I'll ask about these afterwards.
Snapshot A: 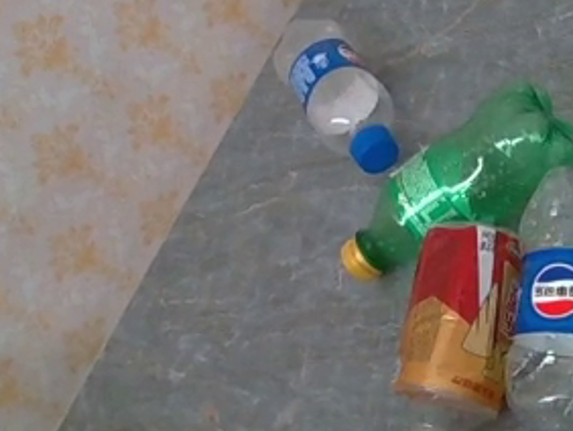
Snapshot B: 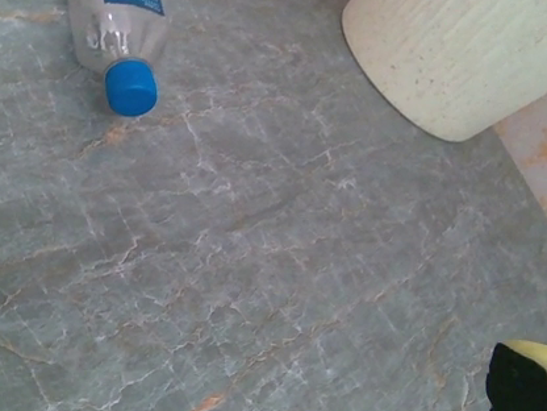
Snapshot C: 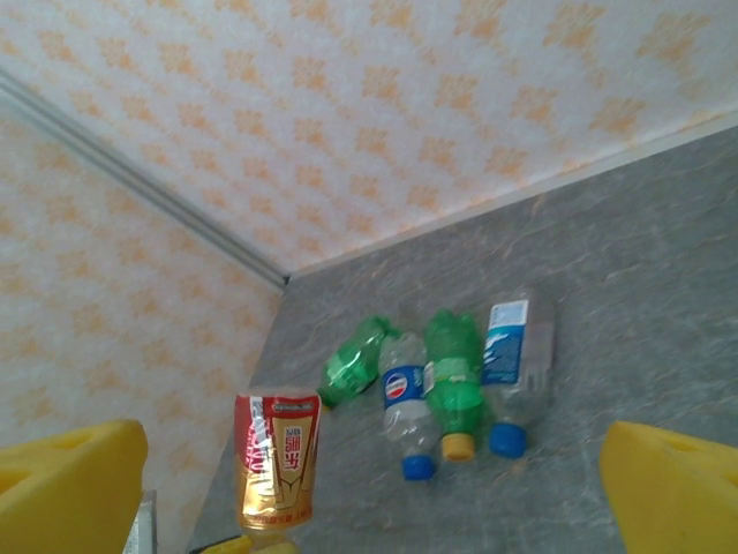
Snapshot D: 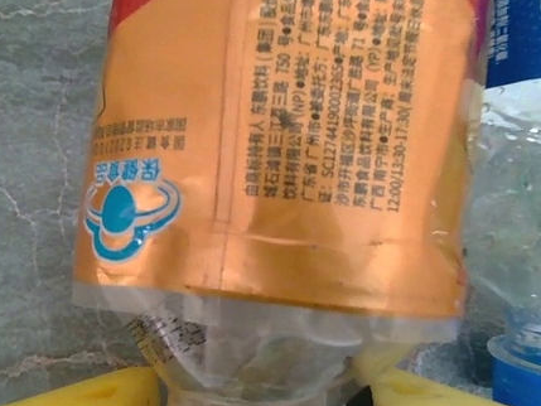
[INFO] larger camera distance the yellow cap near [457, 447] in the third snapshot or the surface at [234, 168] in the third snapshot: the surface at [234, 168] in the third snapshot
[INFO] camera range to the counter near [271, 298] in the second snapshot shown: 331 mm
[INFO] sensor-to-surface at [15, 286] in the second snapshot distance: 237 mm
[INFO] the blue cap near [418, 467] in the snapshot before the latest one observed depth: 447 mm
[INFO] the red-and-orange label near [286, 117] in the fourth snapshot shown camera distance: 55 mm
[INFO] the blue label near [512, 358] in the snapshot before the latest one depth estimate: 414 mm
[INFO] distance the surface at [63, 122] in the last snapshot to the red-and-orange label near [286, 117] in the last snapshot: 64 mm
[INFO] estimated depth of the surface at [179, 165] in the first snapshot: 795 mm
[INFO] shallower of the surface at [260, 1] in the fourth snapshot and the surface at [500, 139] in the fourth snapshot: the surface at [260, 1] in the fourth snapshot
